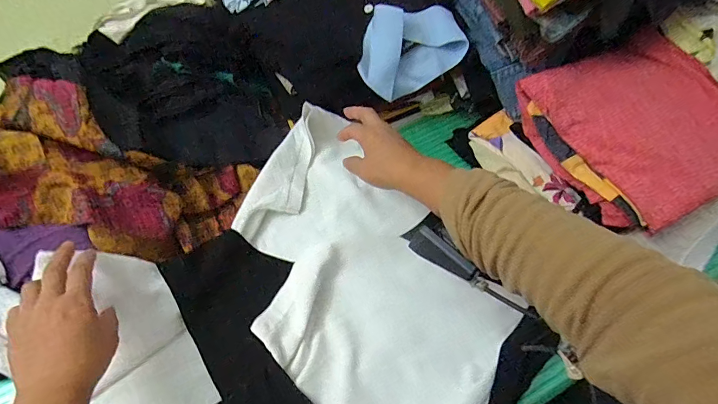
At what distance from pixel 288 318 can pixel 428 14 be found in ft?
1.42

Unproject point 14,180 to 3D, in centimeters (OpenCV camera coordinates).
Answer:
(-37.3, -2.4, 42.1)

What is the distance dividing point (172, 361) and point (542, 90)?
0.55 metres

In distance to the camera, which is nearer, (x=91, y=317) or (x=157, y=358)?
(x=91, y=317)

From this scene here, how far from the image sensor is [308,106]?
1.766 ft

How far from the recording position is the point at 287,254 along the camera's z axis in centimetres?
51.9

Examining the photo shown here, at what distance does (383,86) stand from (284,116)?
17.1cm

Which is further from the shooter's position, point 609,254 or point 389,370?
point 389,370

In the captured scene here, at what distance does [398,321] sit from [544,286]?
20.7cm

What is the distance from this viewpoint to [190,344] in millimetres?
457

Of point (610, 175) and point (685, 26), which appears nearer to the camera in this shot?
point (610, 175)

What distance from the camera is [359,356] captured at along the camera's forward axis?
457mm

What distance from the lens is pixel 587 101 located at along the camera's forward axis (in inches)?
20.11

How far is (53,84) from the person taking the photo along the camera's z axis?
1.514 feet

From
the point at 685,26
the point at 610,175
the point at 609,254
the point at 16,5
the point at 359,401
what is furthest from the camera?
the point at 16,5

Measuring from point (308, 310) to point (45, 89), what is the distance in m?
0.41

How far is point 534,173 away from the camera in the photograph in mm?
546

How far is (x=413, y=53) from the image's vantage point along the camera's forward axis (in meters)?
0.55

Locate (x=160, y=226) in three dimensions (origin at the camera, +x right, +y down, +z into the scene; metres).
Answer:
(-0.242, 0.030, 0.478)

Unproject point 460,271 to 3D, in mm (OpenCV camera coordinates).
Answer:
(98, 68, 391)

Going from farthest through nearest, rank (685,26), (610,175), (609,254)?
1. (685,26)
2. (610,175)
3. (609,254)

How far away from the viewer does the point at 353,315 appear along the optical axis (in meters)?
0.48

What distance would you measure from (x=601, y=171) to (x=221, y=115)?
1.674 feet
